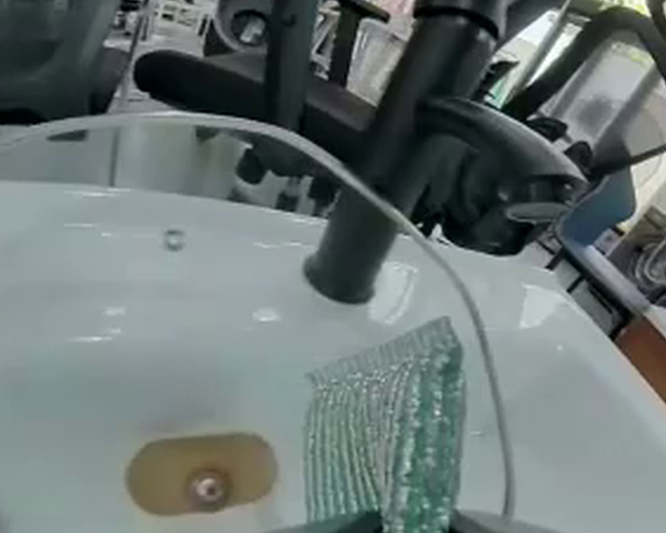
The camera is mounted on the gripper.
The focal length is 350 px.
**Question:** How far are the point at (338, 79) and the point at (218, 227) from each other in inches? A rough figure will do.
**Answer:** 35 in

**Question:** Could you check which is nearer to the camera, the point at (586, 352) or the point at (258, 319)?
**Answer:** the point at (258, 319)

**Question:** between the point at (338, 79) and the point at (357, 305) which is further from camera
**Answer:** the point at (338, 79)

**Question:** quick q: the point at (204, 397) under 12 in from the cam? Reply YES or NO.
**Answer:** YES

